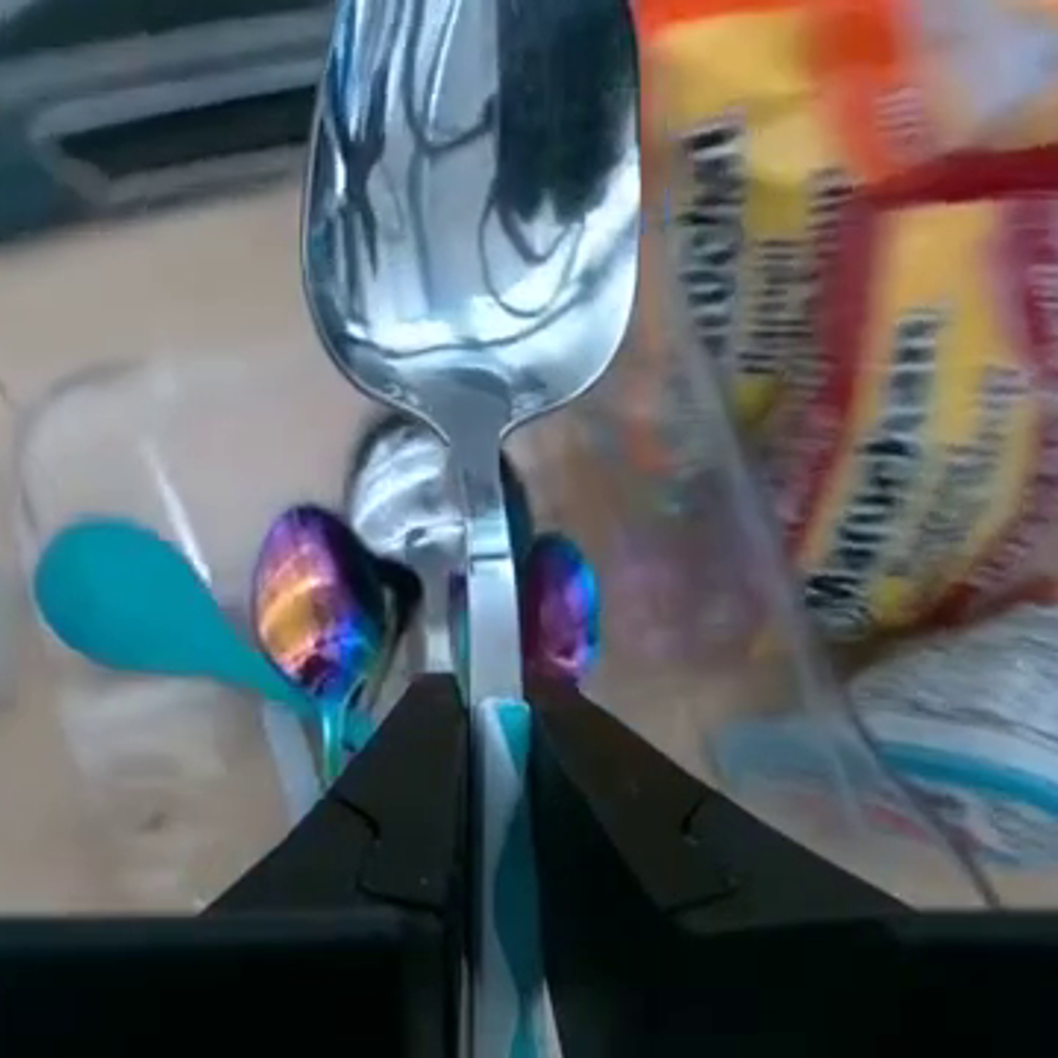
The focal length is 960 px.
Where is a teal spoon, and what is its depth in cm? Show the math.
Location: (124, 598)
Edges: (41, 555), (288, 679)
Size in pixels = sqrt((288 - 41)**2 + (679 - 555)**2) = 276 px
Actual size ~ 7.1 cm
Distance from the camera = focal length * actual size / size in pixels = 960 * 7.1 / 276 = 24.7 cm
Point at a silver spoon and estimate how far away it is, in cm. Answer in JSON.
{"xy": [471, 186], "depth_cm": 11.0}
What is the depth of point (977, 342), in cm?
19.7
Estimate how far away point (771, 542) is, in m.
0.229
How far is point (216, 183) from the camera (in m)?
0.280
